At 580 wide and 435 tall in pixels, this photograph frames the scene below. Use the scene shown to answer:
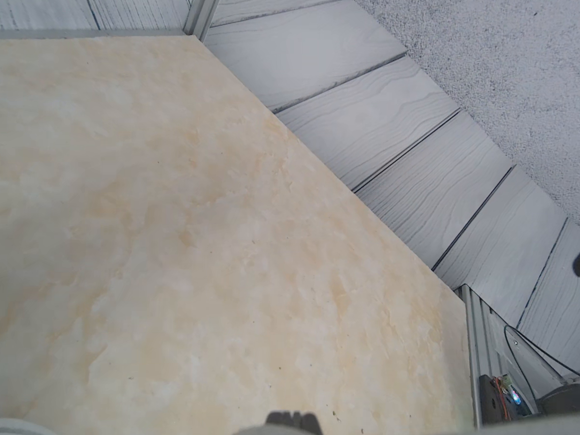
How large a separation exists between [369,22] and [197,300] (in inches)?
20.05

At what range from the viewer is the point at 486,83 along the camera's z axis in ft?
1.809

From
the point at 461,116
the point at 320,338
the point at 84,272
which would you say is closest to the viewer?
the point at 84,272

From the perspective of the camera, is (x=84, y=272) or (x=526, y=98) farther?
(x=526, y=98)

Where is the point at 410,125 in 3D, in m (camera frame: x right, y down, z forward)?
(0.216, -0.152, 0.599)

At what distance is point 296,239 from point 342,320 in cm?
11.2

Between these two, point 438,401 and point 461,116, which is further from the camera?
point 461,116

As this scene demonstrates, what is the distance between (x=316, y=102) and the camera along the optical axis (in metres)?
0.624

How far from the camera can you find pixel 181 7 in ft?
1.889

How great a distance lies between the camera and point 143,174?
341mm

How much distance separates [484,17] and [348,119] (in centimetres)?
24.0

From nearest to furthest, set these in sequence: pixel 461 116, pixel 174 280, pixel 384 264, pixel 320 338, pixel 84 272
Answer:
pixel 84 272, pixel 174 280, pixel 320 338, pixel 384 264, pixel 461 116

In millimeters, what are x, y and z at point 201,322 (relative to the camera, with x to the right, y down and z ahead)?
(-78, 87, 280)

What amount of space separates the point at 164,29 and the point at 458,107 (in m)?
0.512

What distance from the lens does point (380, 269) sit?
517mm

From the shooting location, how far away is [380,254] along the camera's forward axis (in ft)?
1.777

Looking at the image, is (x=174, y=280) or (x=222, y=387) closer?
(x=222, y=387)

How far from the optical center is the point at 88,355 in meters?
0.216

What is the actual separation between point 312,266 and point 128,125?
269mm

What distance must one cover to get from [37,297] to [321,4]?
57.0 cm

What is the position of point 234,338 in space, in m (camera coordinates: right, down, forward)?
(-0.051, 0.104, 0.290)

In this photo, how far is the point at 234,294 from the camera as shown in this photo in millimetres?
319

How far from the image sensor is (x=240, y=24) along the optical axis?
0.611 meters
